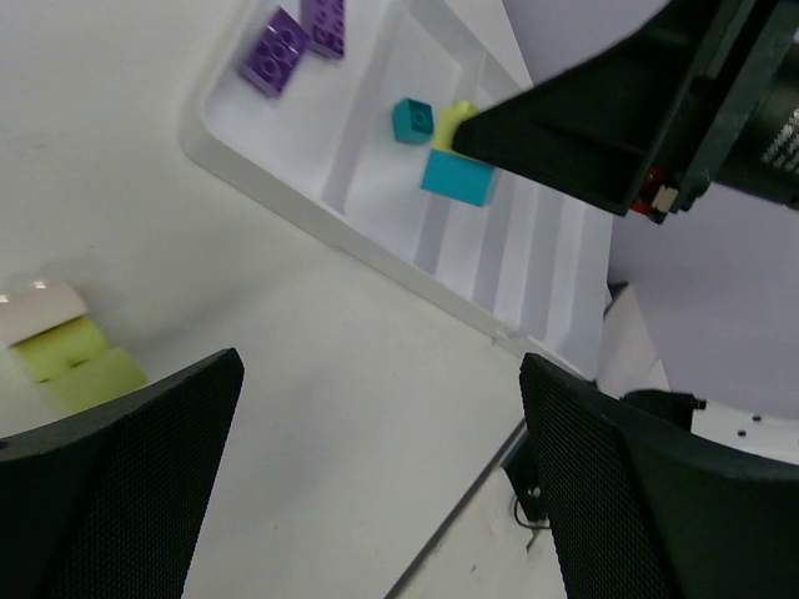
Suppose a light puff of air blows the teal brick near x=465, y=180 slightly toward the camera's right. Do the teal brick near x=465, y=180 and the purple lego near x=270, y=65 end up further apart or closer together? Further apart.
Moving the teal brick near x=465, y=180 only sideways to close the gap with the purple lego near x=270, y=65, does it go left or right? Left.
